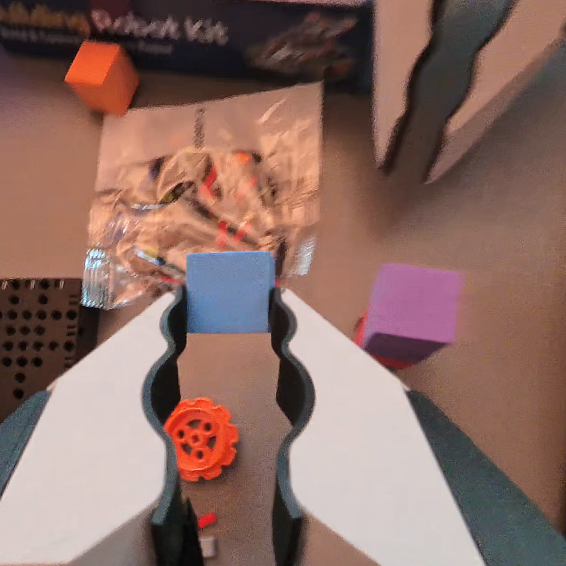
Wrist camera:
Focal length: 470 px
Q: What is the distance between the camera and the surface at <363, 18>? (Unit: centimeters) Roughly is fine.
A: 24 centimeters
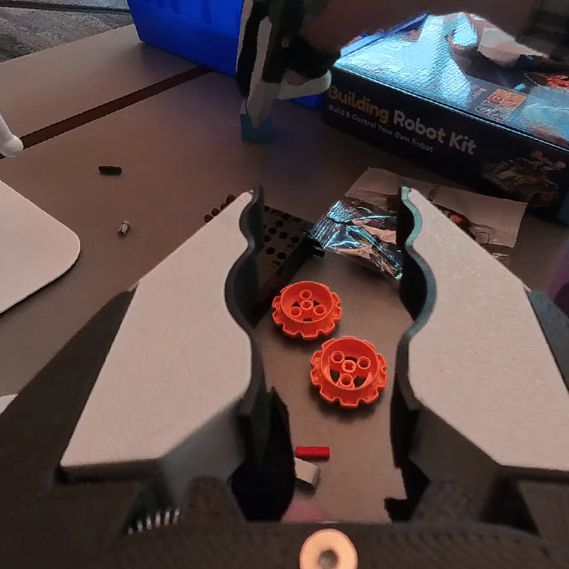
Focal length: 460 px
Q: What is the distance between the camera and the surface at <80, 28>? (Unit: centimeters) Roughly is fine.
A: 246 centimeters
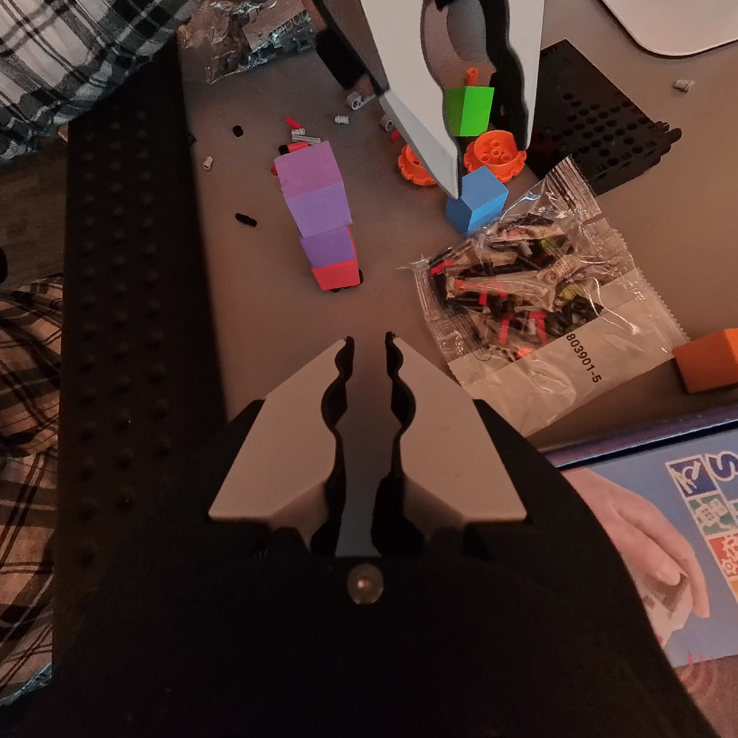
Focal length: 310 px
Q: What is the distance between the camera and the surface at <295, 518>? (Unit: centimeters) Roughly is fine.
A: 7 centimeters
